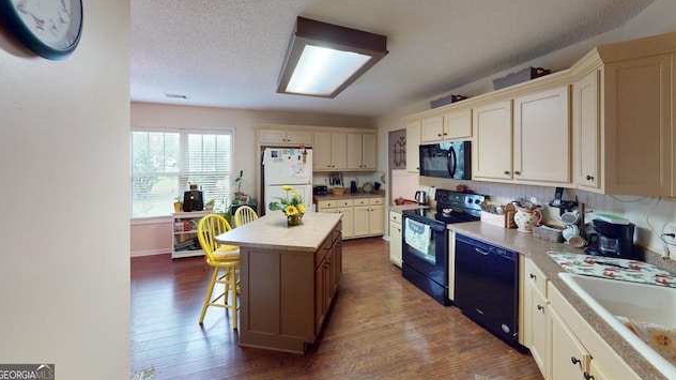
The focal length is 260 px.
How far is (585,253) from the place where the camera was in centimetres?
183

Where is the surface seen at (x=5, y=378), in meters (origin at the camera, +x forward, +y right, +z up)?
(0.57, -0.71, -0.40)

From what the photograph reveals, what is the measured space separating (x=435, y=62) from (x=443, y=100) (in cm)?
67

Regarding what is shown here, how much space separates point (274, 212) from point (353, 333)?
6.34 feet

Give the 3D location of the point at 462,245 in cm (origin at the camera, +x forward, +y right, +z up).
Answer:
(248, 117, -52)

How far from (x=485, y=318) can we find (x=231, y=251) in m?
2.40

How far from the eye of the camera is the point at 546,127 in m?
2.12

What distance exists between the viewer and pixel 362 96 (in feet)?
12.9

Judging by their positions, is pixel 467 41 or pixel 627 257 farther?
pixel 467 41

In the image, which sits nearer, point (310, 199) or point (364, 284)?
point (364, 284)

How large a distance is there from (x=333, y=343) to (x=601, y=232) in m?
2.10

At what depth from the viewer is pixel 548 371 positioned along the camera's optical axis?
1589 mm

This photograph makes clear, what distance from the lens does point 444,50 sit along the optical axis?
2.37 meters

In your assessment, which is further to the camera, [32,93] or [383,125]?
[383,125]

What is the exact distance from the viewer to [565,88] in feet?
6.46

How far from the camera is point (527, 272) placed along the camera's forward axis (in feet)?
6.29

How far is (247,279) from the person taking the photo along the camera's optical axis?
82.4 inches

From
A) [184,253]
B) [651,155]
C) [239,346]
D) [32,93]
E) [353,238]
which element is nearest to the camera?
[32,93]

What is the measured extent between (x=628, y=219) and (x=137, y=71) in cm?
453

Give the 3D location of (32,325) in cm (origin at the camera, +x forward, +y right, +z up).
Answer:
(64, -74, -33)

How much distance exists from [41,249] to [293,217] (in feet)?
6.47

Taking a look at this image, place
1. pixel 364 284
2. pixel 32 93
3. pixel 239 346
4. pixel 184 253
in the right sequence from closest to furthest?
pixel 32 93, pixel 239 346, pixel 364 284, pixel 184 253

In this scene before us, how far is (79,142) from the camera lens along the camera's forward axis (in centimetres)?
83
